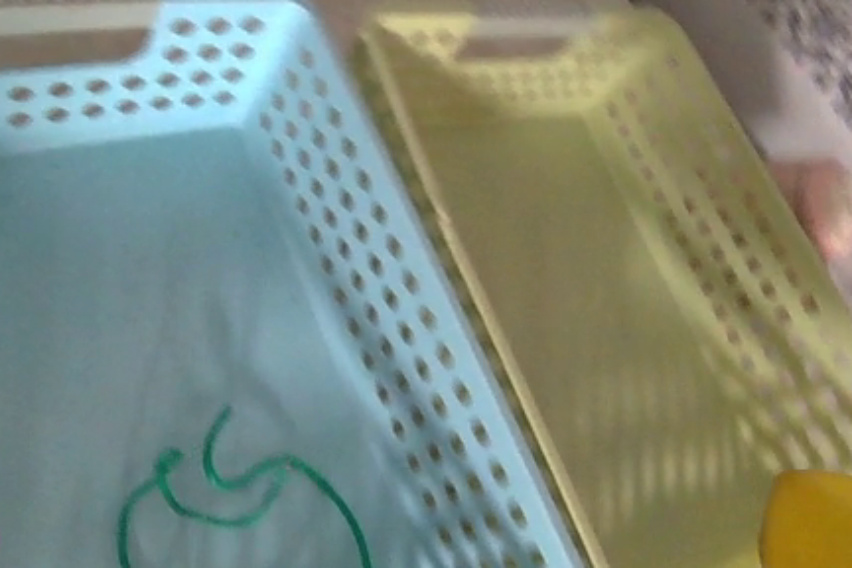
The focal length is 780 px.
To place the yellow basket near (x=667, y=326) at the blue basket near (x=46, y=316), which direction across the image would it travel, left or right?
left

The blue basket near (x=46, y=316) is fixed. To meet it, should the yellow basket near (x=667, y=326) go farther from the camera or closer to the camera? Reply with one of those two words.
closer

